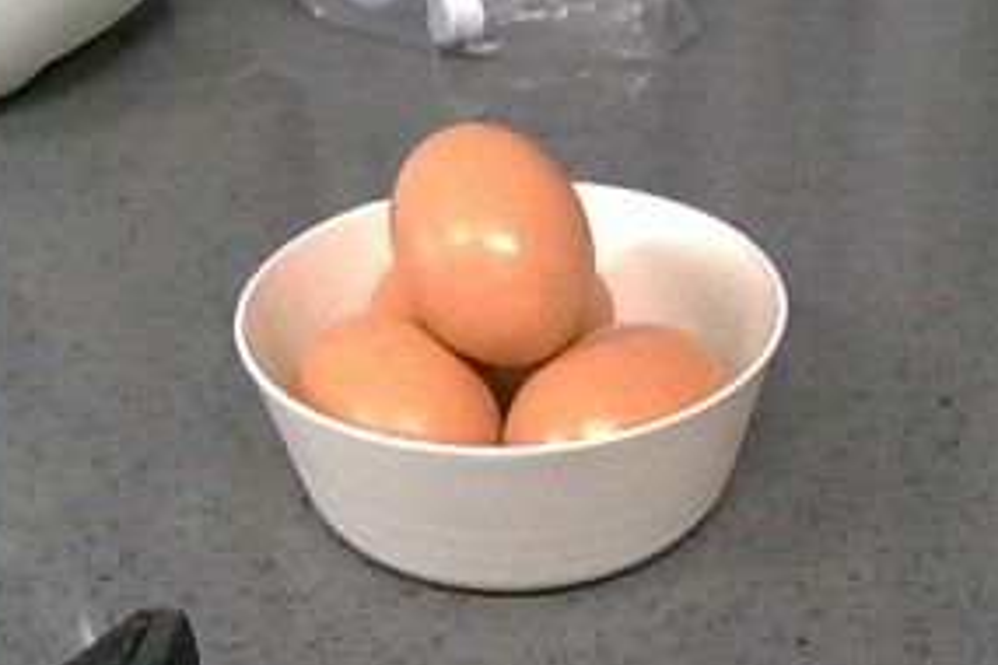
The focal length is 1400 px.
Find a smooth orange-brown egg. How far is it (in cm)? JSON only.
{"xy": [379, 372], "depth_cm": 28.8}
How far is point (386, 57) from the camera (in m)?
0.59
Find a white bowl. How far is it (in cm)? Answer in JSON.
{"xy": [488, 519], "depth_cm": 27.2}
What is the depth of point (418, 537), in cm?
28.0
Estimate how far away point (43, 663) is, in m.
0.28
